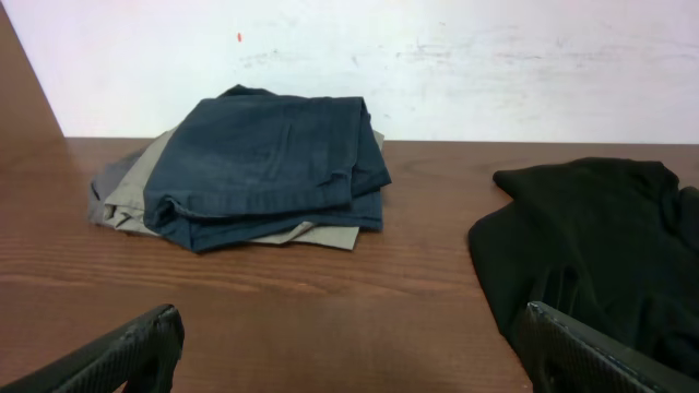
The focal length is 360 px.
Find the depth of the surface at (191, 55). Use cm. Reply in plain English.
In camera coordinates, the surface at (191, 55) has a depth of 56.4 centimeters.
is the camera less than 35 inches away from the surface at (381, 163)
Yes.
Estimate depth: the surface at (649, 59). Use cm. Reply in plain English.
The surface at (649, 59) appears at a camera distance of 53.2 centimeters.
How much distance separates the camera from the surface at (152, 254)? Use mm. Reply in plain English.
Looking through the camera, the surface at (152, 254) is about 371 millimeters away.
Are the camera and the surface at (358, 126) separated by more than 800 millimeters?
No.
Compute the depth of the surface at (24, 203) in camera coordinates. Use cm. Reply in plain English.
The z-distance from the camera to the surface at (24, 203) is 45.9 centimeters.
